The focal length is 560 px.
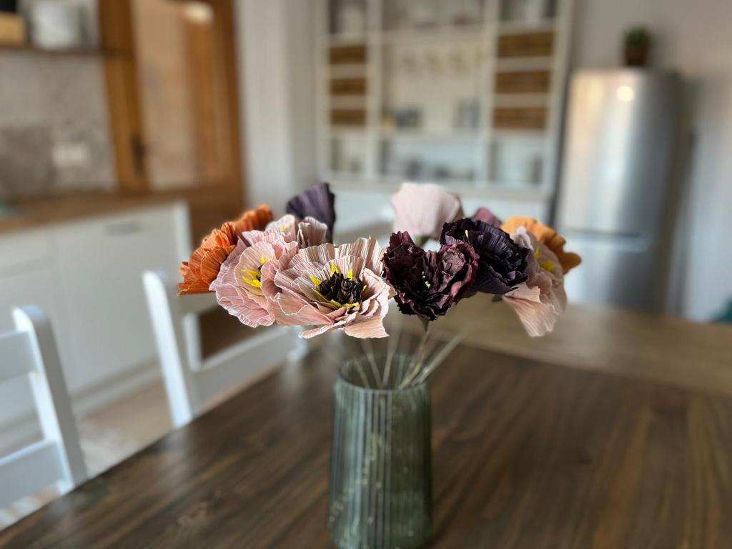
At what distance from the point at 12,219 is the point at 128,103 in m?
1.20

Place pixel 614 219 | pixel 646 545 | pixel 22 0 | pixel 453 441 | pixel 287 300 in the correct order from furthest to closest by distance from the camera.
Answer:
pixel 614 219 → pixel 22 0 → pixel 453 441 → pixel 646 545 → pixel 287 300

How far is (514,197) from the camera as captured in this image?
3418 millimetres

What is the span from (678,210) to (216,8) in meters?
3.13

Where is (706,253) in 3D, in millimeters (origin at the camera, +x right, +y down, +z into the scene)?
(2054, -127, 3359)

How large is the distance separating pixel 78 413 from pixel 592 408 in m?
2.18

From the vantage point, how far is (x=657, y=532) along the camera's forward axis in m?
0.76

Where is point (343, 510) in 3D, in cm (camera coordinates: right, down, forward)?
(-3, 29, 69)

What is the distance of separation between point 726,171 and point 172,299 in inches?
131

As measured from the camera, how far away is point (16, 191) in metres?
2.68

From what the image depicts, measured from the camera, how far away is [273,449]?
925 mm

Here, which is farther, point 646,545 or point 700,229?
point 700,229

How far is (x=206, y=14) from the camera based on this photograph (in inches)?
138

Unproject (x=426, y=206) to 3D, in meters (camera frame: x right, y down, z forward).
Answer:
(0.08, -0.08, 0.69)

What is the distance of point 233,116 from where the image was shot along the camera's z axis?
12.4ft

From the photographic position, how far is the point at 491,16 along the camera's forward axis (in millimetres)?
3381

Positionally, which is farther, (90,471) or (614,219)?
(614,219)

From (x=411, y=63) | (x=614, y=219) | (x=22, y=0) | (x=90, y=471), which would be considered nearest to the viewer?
(x=90, y=471)

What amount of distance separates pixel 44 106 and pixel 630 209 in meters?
3.07

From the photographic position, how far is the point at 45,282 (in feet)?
7.34

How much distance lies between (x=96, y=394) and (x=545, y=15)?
324cm

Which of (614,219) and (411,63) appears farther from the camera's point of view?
(411,63)

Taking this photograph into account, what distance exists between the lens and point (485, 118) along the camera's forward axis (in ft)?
11.6
